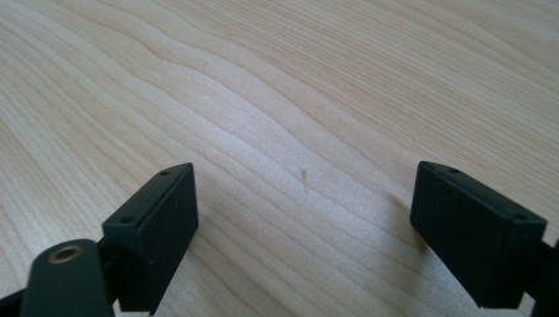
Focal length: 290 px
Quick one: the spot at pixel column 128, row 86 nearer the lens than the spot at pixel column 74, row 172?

No.

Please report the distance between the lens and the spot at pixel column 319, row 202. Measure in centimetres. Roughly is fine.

11

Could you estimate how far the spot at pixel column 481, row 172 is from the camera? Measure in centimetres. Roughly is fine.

11

